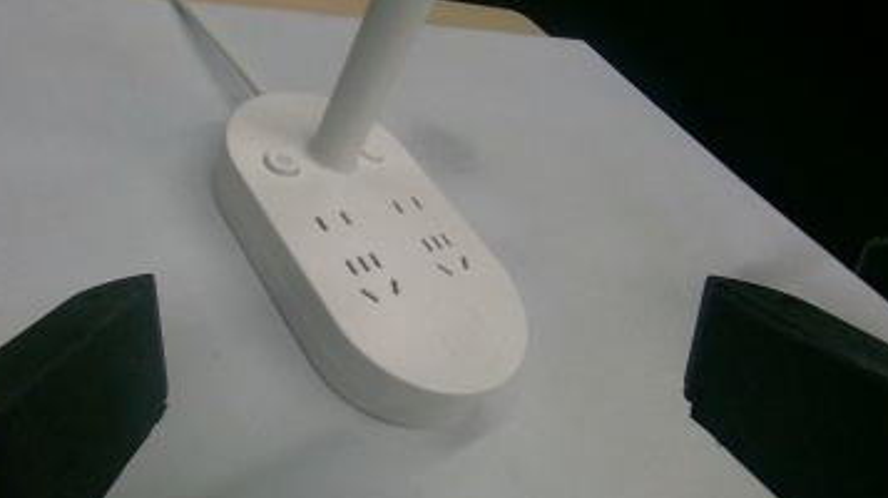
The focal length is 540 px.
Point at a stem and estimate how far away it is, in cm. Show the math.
Location: (376, 58)
Endpoints: (354, 43), (400, 66)
Span in pixels = sqrt((400 - 354)^2 + (66 - 43)^2) = 51 px
True span ≈ 2.1 cm
Distance from the camera = focal length * true span / span in pixels = 540 * 2.1 / 51 = 22.2 cm
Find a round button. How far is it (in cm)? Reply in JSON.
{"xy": [284, 160], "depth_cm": 23.7}
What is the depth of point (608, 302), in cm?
32.6
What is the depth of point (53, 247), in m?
0.203
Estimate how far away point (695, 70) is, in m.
1.071
